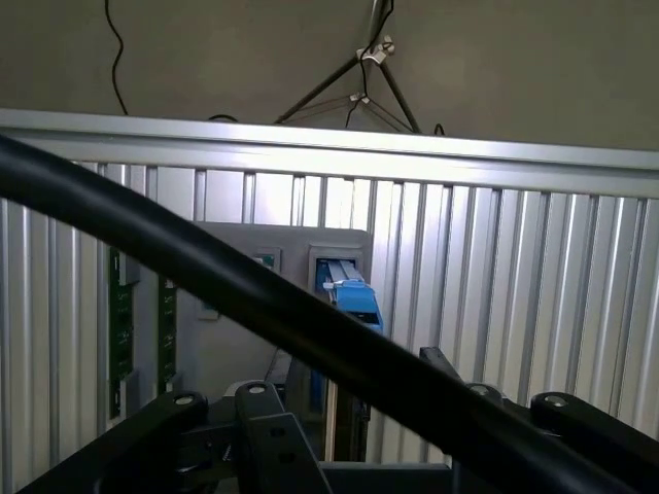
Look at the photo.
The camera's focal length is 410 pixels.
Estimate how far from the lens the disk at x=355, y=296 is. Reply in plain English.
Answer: From the viewpoint of this photo, the disk at x=355, y=296 is 6.6 inches away.
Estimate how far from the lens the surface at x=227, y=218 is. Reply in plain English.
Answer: From the viewpoint of this photo, the surface at x=227, y=218 is 12.8 inches away.
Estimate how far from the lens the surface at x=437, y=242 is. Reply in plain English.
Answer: From the viewpoint of this photo, the surface at x=437, y=242 is 13.0 inches away.
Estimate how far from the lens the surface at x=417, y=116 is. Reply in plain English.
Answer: From the viewpoint of this photo, the surface at x=417, y=116 is 44.8 inches away.
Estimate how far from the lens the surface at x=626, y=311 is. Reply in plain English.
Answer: From the viewpoint of this photo, the surface at x=626, y=311 is 13.3 inches away.
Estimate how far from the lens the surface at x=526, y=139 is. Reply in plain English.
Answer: From the viewpoint of this photo, the surface at x=526, y=139 is 45.5 inches away.
